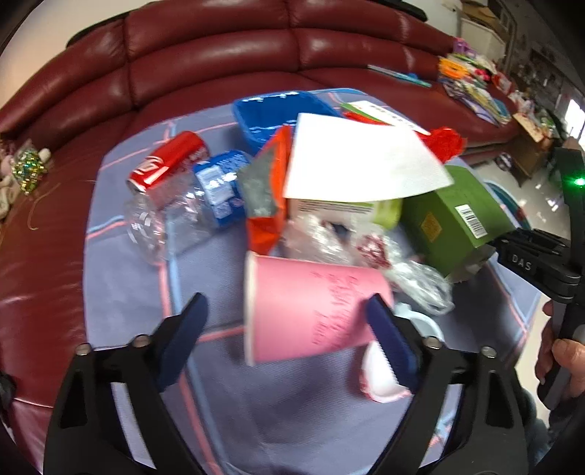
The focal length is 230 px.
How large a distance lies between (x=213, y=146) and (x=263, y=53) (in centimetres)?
73.8

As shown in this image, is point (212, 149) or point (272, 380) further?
point (212, 149)

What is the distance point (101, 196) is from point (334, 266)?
13.12 inches

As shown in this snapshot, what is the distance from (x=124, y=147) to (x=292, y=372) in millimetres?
441

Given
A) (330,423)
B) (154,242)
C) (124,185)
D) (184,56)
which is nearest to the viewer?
(330,423)

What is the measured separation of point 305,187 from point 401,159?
0.101 meters

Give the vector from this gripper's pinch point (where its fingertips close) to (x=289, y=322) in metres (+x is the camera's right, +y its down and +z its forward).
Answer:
(0.002, 0.007, -0.024)

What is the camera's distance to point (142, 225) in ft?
0.484

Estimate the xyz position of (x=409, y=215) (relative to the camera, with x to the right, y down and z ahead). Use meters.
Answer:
(0.125, -0.022, 0.203)

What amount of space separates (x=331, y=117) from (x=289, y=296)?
0.212m

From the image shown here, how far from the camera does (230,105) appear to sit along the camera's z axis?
1.218 ft

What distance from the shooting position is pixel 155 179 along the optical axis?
18.9 cm

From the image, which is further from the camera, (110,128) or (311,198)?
(110,128)

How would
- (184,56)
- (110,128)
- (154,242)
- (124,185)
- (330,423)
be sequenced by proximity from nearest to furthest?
(330,423), (154,242), (124,185), (110,128), (184,56)

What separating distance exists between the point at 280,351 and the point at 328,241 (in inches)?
3.56

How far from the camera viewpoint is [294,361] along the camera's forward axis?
147 millimetres

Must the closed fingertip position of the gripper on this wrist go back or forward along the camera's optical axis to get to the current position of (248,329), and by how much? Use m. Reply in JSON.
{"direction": "back", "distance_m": 0.027}

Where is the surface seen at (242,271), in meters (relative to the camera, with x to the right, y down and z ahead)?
(-0.037, 0.029, 0.189)

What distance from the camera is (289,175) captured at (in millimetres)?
180

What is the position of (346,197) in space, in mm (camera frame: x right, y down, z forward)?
(46, -31, 165)

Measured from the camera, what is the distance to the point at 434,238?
172 mm

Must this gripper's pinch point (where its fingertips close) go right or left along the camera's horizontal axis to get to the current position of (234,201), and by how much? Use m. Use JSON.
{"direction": "left", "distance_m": 0.041}

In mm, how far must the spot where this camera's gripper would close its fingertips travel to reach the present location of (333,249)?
58

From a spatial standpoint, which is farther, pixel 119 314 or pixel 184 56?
pixel 184 56

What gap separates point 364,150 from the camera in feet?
0.641

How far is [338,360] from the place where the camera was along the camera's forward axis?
147 mm

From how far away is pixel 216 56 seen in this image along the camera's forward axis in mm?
635
